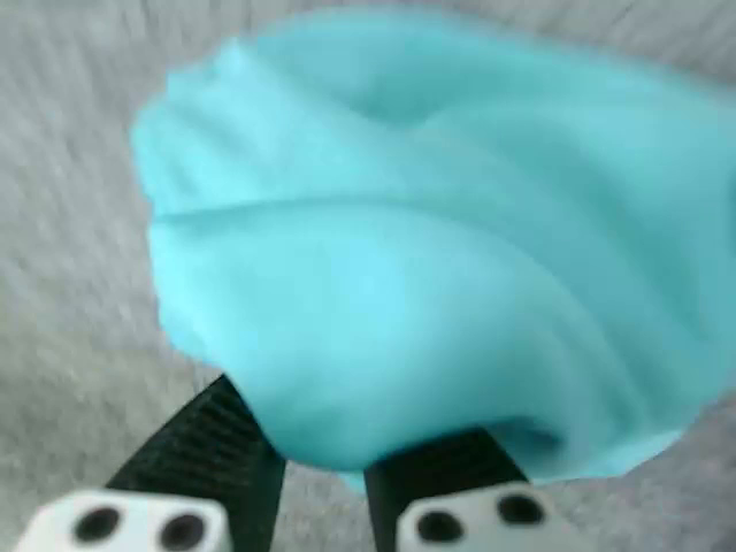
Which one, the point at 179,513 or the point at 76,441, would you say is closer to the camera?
the point at 179,513

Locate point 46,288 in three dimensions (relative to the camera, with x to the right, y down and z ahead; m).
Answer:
(-0.121, 0.007, 0.202)

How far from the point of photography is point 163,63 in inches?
6.55

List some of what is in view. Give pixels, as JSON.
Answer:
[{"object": "teal shirt", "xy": [437, 265]}]

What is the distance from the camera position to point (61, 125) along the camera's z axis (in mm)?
178

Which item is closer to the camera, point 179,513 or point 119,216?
point 179,513

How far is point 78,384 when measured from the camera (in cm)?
21.5

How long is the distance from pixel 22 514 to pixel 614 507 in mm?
262

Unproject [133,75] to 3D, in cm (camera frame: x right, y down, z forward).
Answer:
(-7.3, -6.3, 16.9)

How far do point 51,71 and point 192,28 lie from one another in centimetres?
5.2

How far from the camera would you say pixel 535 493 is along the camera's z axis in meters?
0.079

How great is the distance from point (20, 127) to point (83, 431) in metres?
0.125

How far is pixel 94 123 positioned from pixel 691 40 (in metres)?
0.186

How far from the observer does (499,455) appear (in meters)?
0.091

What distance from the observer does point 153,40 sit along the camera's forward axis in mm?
165

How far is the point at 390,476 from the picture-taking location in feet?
0.308

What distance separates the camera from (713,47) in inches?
5.83

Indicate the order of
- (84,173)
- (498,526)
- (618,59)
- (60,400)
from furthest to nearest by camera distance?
1. (60,400)
2. (84,173)
3. (618,59)
4. (498,526)
